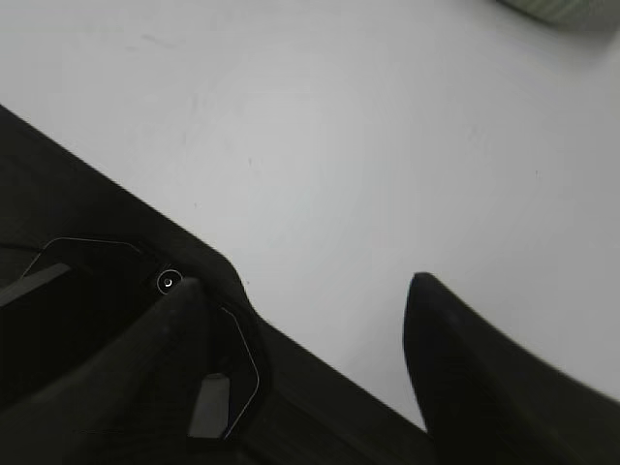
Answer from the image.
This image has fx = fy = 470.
[INFO] the spot at pixel (5, 132) depth value: 111 centimeters
[INFO] the spot at pixel (318, 131) depth value: 40 centimeters
[INFO] the spot at pixel (366, 356) depth value: 38 centimeters
[INFO] the spot at pixel (365, 317) depth value: 38 centimeters
[INFO] the spot at pixel (380, 394) depth value: 38 centimeters
[INFO] the spot at pixel (60, 389) depth value: 7 centimeters
[INFO] measured distance the spot at pixel (130, 219) to the spot at pixel (380, 394): 87 centimeters
[INFO] direct distance the spot at pixel (366, 356)–the spot at pixel (5, 132): 110 centimeters
